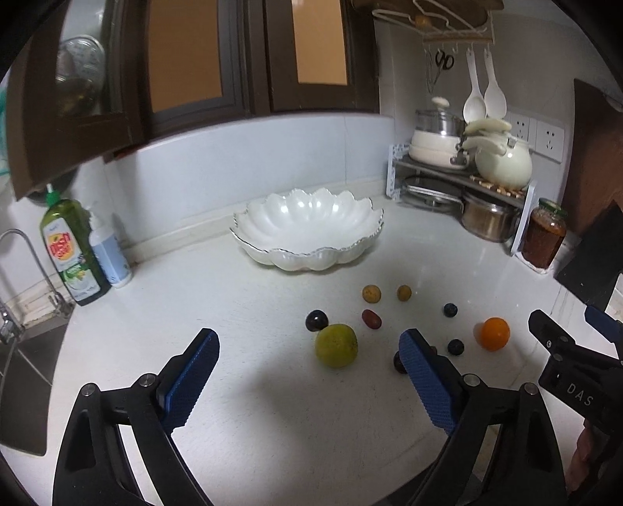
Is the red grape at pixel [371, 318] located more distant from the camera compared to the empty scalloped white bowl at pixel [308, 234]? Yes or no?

no

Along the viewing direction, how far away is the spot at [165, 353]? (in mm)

271 mm

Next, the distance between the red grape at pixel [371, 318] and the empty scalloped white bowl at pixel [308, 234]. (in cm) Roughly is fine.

26 cm

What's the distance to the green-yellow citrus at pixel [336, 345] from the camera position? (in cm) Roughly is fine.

23 cm

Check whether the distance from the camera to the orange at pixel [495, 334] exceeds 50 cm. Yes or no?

no

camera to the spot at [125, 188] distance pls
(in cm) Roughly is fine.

39 cm

